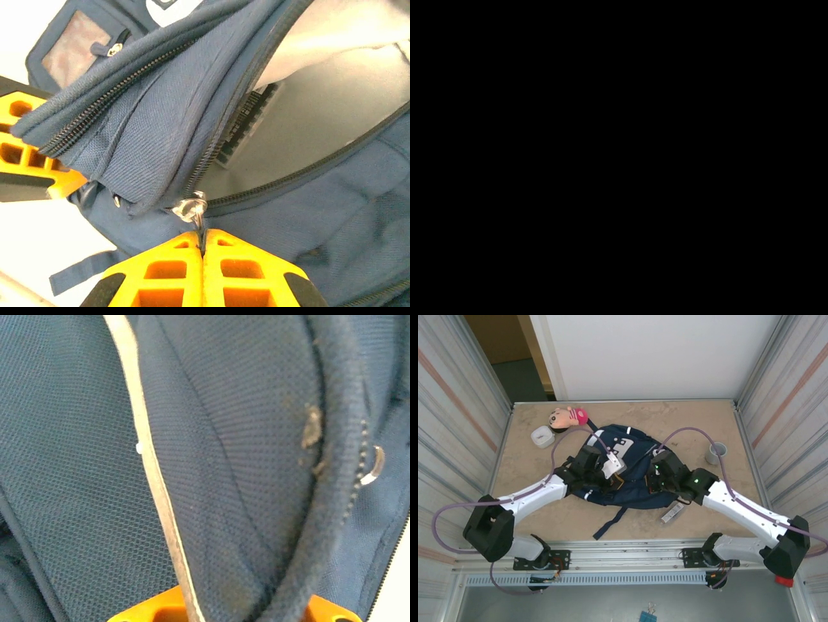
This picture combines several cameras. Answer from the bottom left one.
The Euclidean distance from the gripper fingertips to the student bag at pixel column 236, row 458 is 2.0 in.
